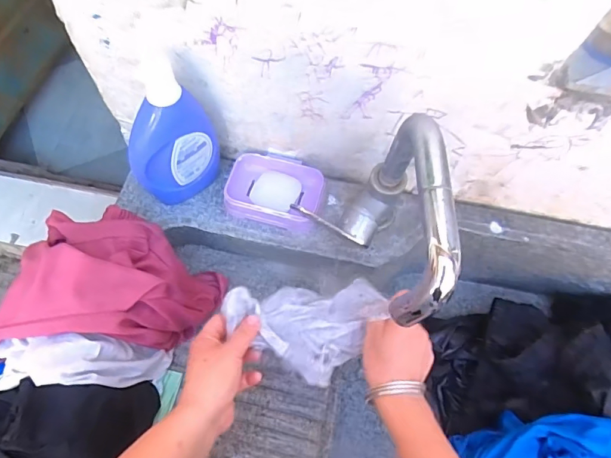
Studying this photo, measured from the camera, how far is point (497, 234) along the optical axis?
0.593m

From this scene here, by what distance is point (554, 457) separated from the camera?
0.538 m

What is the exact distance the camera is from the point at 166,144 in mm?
496

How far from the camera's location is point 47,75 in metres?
1.607

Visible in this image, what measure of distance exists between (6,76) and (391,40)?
1465 mm

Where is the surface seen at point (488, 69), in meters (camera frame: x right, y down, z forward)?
(0.167, -0.147, 0.424)

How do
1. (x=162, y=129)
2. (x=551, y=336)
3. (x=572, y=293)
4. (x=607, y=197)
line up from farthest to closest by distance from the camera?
1. (x=572, y=293)
2. (x=551, y=336)
3. (x=607, y=197)
4. (x=162, y=129)

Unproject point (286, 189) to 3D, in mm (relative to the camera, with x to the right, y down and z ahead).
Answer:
(-26, -53, 602)

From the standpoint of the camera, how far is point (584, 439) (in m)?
0.529

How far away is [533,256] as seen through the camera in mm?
627

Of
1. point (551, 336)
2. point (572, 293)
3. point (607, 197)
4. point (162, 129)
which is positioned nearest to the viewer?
point (162, 129)

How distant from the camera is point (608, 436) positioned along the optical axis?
20.82 inches

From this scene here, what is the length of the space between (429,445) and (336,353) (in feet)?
0.457

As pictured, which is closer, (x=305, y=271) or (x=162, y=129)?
(x=162, y=129)

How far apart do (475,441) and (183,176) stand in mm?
499

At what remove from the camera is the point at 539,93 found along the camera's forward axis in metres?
0.433

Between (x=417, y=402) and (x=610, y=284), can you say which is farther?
(x=610, y=284)

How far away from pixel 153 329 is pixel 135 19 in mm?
335

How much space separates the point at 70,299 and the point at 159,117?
0.691 ft

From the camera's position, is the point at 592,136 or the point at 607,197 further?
the point at 607,197

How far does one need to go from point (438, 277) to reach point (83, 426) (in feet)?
1.178

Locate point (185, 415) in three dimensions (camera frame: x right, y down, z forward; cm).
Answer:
(-10.1, 15.6, 36.9)

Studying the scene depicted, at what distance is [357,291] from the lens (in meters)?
0.531
